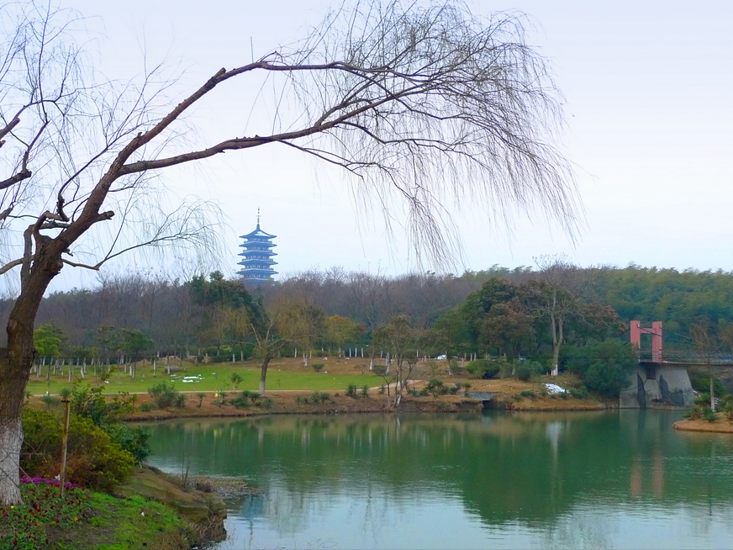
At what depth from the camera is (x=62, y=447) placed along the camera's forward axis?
7.77 metres

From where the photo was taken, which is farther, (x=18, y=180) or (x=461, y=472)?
(x=461, y=472)

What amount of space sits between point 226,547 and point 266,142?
17.8 feet

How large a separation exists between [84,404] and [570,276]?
32.5 meters

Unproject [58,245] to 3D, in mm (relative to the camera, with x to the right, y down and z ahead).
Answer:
(-1991, -193, 5345)

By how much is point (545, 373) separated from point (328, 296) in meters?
15.8

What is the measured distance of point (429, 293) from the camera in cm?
4272

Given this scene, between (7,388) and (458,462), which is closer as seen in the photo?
(7,388)

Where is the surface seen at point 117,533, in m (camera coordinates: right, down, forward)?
(-2.05, 2.13, 6.81)

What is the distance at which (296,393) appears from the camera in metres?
27.8

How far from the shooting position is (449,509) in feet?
37.4

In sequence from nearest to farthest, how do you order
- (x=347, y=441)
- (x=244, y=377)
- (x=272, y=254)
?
(x=347, y=441) → (x=244, y=377) → (x=272, y=254)

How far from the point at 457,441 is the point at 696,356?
18.1 m

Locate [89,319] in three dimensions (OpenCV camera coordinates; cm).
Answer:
(-1137, 181, 3392)

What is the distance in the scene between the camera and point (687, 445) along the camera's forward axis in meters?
19.9

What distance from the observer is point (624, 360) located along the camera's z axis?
3277 centimetres

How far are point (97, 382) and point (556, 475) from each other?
17.1 meters

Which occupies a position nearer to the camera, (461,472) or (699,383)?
(461,472)

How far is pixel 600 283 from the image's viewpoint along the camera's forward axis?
43.6 meters

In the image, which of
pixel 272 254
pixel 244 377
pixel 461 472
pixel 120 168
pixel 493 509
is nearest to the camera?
pixel 120 168

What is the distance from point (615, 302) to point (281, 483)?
108 ft

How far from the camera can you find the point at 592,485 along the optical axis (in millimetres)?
13694

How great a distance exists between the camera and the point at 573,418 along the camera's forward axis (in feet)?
91.7
